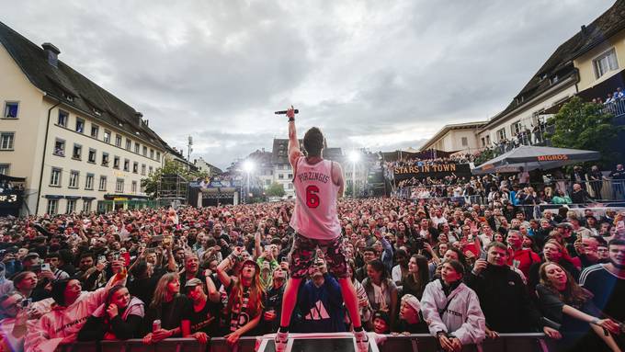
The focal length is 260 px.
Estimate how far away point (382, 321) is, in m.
4.023
